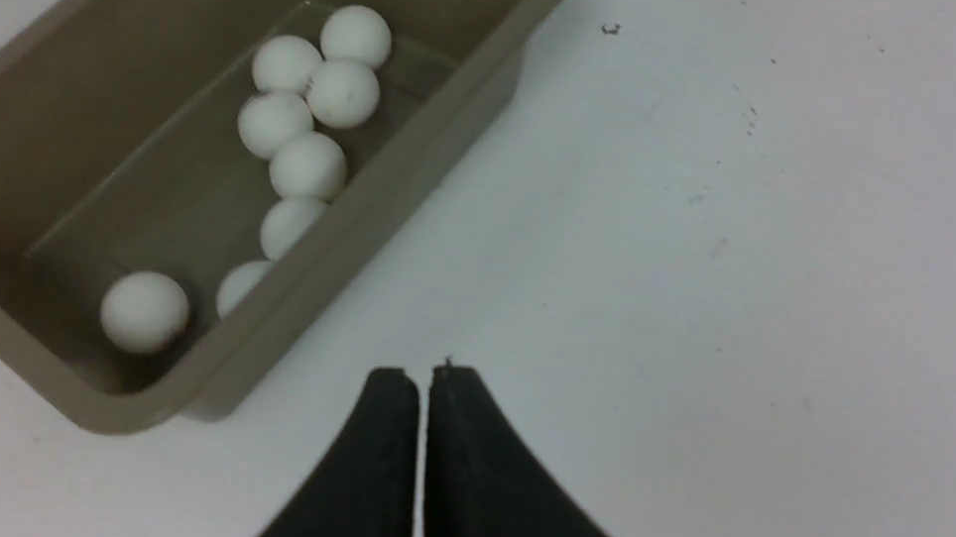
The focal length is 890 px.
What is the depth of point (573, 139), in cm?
48.5
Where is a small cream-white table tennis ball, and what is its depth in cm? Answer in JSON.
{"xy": [144, 312], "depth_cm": 41.8}
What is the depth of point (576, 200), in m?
0.459
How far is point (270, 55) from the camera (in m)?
0.501
